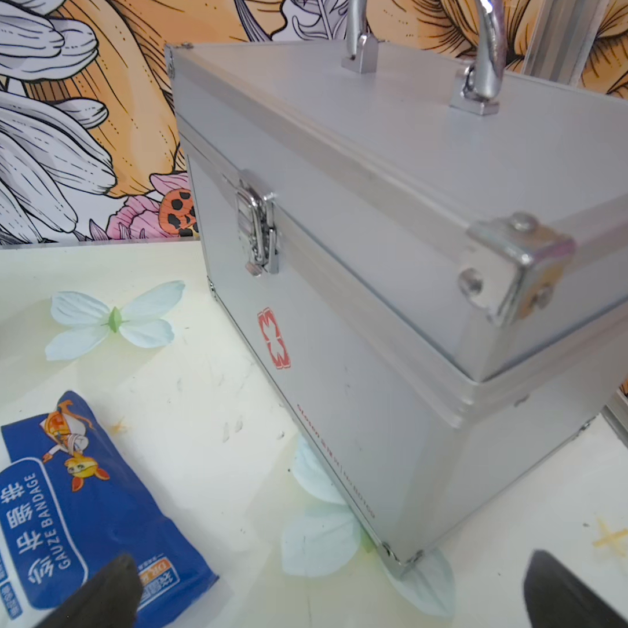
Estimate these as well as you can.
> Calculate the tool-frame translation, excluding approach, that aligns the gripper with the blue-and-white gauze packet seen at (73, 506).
0.117 m left and 0.051 m down
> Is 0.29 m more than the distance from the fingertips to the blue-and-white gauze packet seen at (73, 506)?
yes
